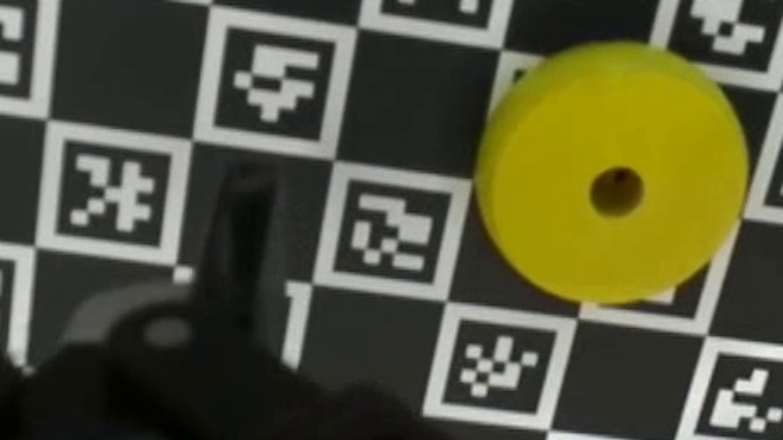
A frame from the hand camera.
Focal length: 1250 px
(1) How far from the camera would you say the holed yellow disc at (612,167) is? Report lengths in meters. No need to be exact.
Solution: approx. 0.17 meters
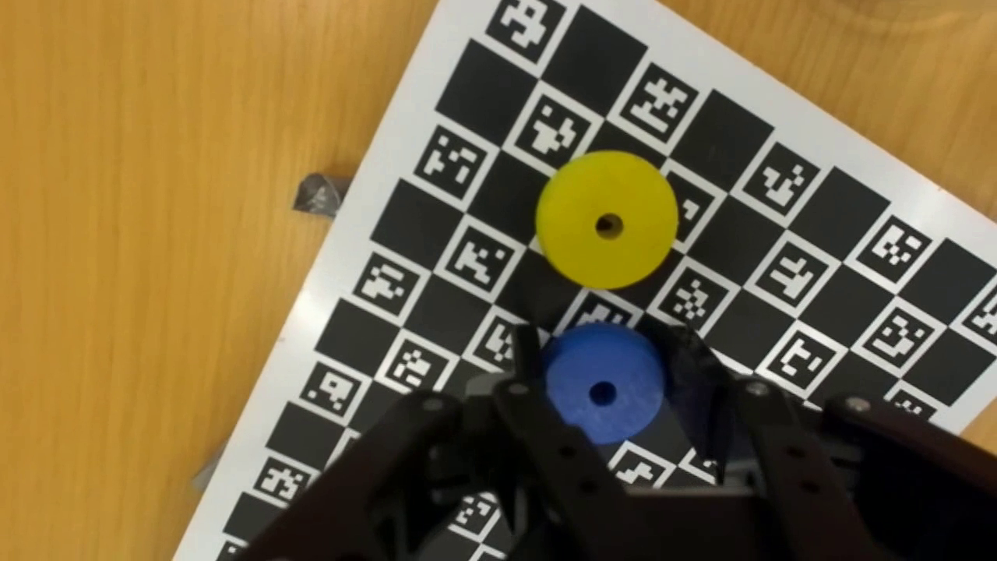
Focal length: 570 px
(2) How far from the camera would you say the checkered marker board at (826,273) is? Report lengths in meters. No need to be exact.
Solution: approx. 0.16 meters
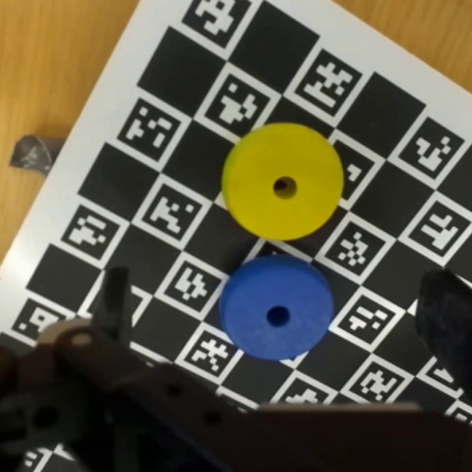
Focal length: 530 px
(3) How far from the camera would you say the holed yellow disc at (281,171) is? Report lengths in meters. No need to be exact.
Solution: approx. 0.16 meters
